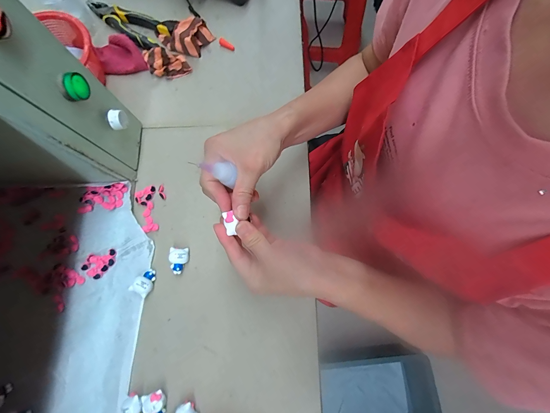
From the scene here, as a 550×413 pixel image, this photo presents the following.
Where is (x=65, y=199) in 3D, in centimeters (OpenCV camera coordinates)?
(-30.7, -1.0, 37.3)

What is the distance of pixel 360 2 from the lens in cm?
98.4

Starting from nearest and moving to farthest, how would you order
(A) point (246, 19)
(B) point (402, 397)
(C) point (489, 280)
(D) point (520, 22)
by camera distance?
(D) point (520, 22), (C) point (489, 280), (A) point (246, 19), (B) point (402, 397)

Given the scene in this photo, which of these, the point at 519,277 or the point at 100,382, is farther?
the point at 100,382

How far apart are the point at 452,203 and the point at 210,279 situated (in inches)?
12.29

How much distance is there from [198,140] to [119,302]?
0.26 meters

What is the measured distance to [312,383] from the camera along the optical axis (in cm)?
32.3

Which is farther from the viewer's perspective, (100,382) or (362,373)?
(362,373)

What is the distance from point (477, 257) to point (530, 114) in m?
0.09

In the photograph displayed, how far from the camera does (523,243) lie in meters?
0.15

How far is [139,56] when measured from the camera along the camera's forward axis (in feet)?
1.47

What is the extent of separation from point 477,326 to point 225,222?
9.92 inches

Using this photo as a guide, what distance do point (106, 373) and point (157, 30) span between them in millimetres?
546

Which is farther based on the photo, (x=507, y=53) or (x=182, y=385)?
(x=182, y=385)

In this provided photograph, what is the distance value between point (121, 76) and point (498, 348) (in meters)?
0.62

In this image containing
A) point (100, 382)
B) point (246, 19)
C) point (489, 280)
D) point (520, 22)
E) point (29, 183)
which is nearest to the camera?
point (520, 22)

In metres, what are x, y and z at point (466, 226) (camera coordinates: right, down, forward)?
(0.135, 0.014, 0.178)

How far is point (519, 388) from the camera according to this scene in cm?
20.3

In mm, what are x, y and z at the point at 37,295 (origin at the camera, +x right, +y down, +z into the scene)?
(-315, 119, 338)

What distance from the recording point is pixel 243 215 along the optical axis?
10.37 inches

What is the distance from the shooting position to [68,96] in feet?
0.90

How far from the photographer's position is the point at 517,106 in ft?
0.48

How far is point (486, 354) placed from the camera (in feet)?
0.73
